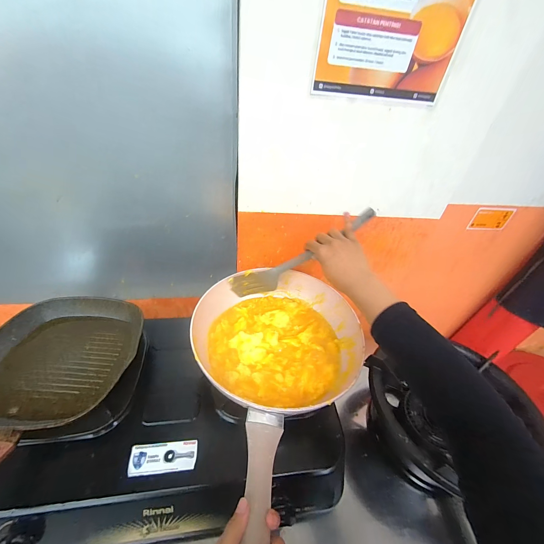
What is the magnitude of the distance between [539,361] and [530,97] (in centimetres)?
106.9

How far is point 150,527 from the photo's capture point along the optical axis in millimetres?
380

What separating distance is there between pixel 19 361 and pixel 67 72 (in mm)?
512

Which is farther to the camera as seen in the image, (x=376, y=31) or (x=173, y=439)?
(x=173, y=439)

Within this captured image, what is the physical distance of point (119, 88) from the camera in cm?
47.5

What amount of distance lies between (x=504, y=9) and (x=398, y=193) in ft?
0.91

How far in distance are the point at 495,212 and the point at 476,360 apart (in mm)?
428

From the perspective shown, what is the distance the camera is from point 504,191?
794 mm

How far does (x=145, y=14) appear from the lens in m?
0.39

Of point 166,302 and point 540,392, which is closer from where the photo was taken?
point 166,302

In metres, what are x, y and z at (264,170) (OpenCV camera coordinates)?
(-0.014, -0.184, 0.473)

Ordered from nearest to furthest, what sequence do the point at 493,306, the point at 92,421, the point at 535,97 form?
the point at 92,421, the point at 535,97, the point at 493,306

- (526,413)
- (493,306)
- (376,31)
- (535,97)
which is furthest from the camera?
(493,306)

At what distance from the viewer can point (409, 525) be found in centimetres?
45.2

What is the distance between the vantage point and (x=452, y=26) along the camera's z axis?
370 mm

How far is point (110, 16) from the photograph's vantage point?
0.39 meters

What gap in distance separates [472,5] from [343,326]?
521 millimetres

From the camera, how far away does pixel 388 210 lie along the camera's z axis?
557 mm

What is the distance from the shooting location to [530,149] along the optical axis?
2.436 feet

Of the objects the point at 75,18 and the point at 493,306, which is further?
the point at 493,306

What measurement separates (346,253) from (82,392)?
1.577 ft

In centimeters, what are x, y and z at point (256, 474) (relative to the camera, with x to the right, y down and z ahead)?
(-1.8, 23.5, 30.4)

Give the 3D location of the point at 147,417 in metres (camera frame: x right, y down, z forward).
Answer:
(-0.210, 0.246, 0.442)
